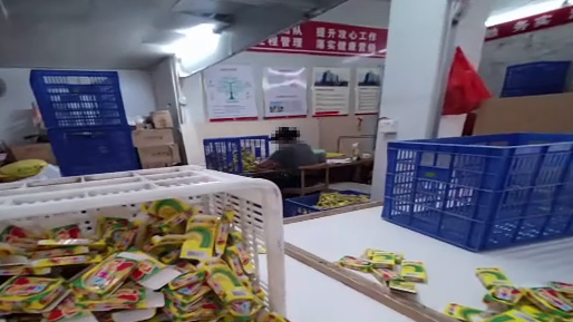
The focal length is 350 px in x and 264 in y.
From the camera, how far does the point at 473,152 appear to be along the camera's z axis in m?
1.142

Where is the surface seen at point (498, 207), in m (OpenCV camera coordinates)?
(0.634, 0.192, 1.115)

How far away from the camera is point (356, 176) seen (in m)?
4.833

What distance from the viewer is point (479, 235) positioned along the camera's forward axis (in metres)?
1.138

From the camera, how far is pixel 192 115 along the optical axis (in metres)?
5.280

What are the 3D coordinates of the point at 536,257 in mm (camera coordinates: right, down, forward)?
(738, 381, 1063)

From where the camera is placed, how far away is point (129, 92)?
5.667 meters

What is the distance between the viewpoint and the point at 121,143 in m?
2.405

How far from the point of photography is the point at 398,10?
1996 mm

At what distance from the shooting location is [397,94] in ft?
6.934

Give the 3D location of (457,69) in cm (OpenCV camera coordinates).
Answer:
(80.8, -55.2, 197.2)

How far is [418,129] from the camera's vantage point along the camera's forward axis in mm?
2061
